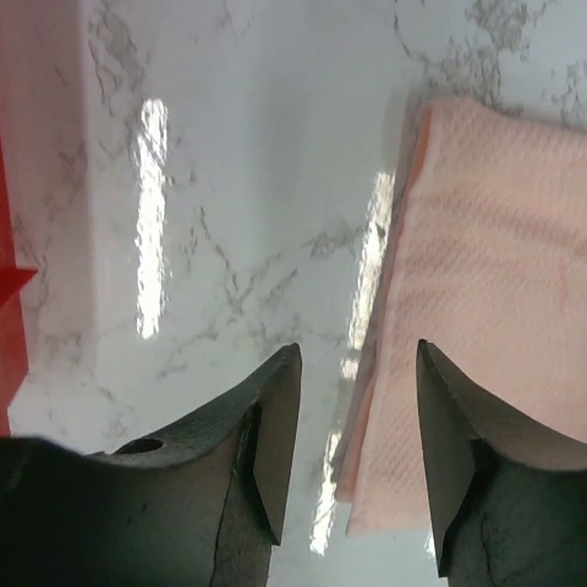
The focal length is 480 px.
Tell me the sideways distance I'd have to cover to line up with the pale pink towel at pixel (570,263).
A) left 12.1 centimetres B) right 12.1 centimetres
B) right 12.1 centimetres
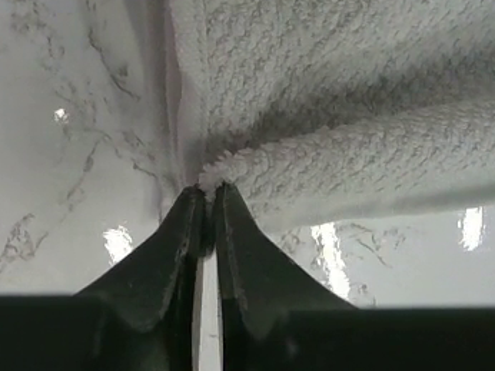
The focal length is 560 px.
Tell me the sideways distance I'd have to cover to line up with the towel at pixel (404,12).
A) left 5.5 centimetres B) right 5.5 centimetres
B) right 5.5 centimetres
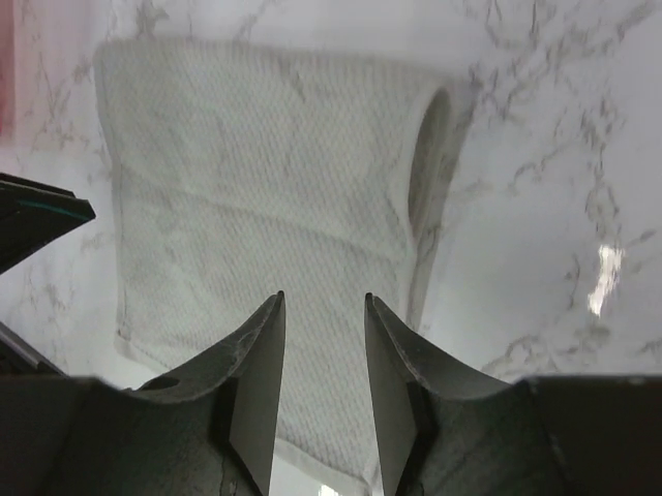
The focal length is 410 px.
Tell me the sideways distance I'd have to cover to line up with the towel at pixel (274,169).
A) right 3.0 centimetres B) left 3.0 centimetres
B) left 3.0 centimetres
